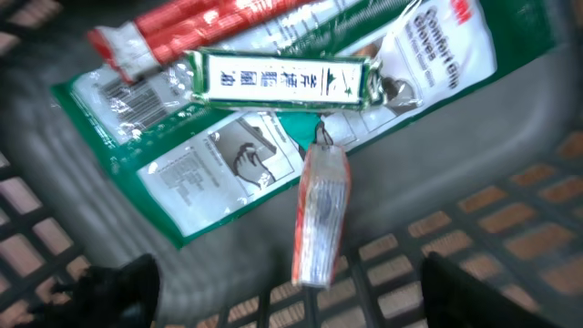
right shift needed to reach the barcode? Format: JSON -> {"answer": false}
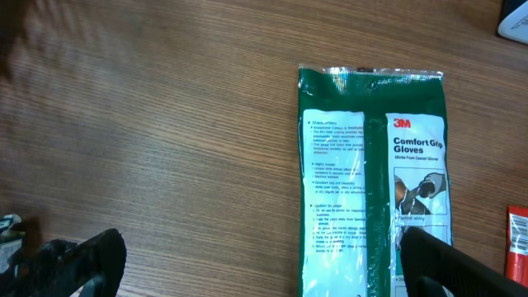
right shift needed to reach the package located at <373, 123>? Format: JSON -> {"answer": true}
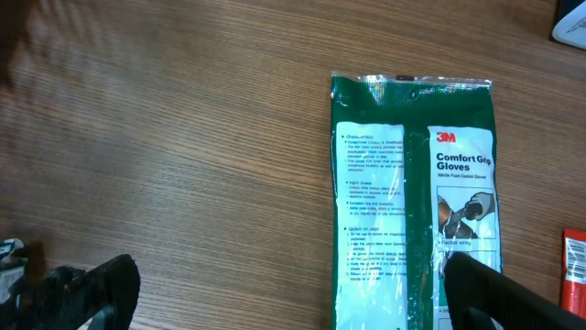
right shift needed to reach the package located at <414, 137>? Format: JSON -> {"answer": true}
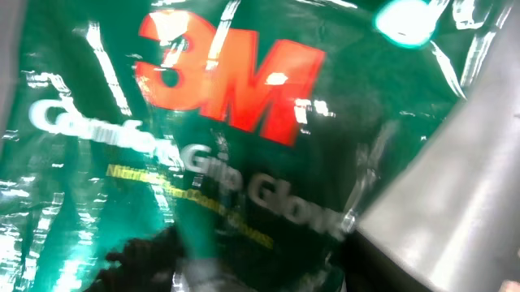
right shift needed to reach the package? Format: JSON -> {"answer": false}
